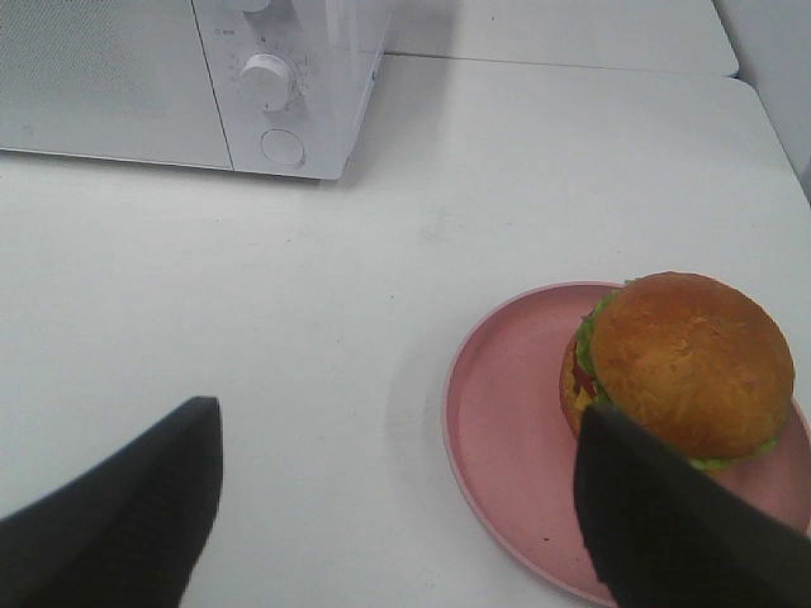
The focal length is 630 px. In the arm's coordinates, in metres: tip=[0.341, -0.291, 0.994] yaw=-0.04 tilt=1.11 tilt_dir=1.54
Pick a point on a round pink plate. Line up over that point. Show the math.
Round pink plate: at (507, 445)
Where the gripper would land: below the picture
Error right in the picture ≈ 0.062 m
Error up in the picture ≈ 0.130 m
Picture right, in the arm's axes = (cos(yaw), sin(yaw)) = (cos(-0.04), sin(-0.04)) = (0.999, -0.040)
Picture up, in the arm's axes = (-sin(yaw), cos(yaw)) = (0.040, 0.999)
Move = error right × picture right + error up × picture up = 0.062 × (0.999, -0.040) + 0.130 × (0.040, 0.999) = (0.067, 0.127) m
New position = tip + move = (0.341, -0.291) + (0.067, 0.127) = (0.408, -0.164) m
Length of the move = √(0.067² + 0.127²) = 0.144 m
Lined up to begin with (within 0.02 m)? 0.144 ≥ 0.02, so no
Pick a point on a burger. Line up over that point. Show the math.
Burger: at (681, 365)
Where the gripper would land: below the picture
Error right in the picture ≈ 0.135 m
Error up in the picture ≈ 0.122 m
Picture right, in the arm's axes = (cos(yaw), sin(yaw)) = (cos(-0.04), sin(-0.04)) = (0.999, -0.040)
Picture up, in the arm's axes = (-sin(yaw), cos(yaw)) = (0.040, 0.999)
Move = error right × picture right + error up × picture up = 0.135 × (0.999, -0.040) + 0.122 × (0.040, 0.999) = (0.140, 0.116) m
New position = tip + move = (0.341, -0.291) + (0.140, 0.116) = (0.481, -0.175) m
Length of the move = √(0.140² + 0.116²) = 0.182 m
Lined up to begin with (within 0.02 m)? 0.182 ≥ 0.02, so no
